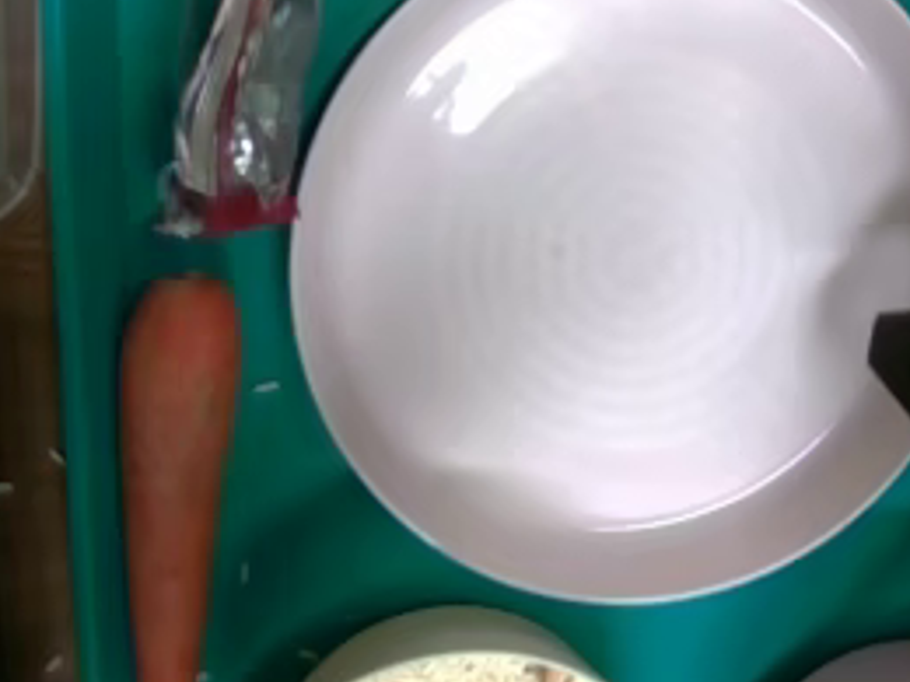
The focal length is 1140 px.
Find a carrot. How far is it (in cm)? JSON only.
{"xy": [183, 334], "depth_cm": 27.7}
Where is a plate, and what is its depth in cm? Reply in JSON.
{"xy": [642, 166], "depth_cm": 31.2}
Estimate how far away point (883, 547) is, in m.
0.342
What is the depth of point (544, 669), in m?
0.318
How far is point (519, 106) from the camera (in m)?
0.303
